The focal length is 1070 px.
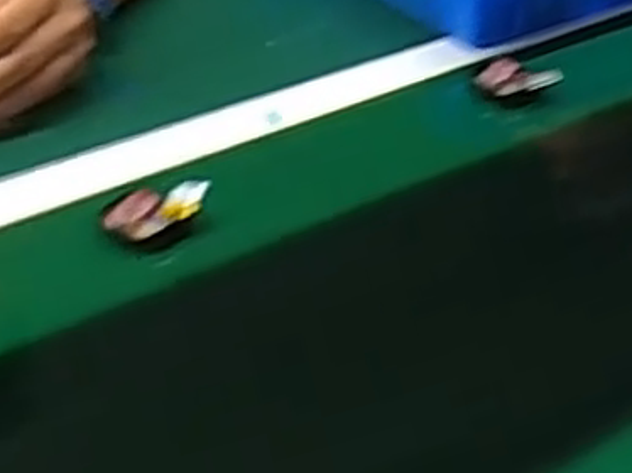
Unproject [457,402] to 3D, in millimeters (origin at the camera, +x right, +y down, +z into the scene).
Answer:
(87, 102, 659)

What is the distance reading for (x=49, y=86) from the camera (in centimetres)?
68.1

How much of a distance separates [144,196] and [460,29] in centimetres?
28.0

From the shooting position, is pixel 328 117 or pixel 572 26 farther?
pixel 572 26

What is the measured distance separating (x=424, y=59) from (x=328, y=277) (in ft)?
0.60

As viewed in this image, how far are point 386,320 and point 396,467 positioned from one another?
89 millimetres

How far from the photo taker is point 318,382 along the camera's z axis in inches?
26.59

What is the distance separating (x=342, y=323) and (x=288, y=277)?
4.4 centimetres

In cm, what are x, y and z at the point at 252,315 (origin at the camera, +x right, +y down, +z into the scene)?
(-3.9, 4.9, 67.9)

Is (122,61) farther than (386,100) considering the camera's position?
Yes

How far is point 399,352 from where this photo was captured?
67.0 centimetres

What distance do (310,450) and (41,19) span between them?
12.32 inches

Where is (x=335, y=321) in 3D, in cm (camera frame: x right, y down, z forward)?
(1.2, 5.3, 67.7)

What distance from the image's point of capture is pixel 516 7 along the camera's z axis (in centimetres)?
71.6

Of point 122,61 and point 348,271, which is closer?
point 348,271

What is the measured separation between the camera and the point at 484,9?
2.376ft

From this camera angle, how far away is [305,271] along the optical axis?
0.68m

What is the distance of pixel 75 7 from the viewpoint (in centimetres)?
69.2

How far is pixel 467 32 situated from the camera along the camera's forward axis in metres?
0.75

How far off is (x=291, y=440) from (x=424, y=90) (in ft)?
0.79

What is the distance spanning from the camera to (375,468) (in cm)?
66.3
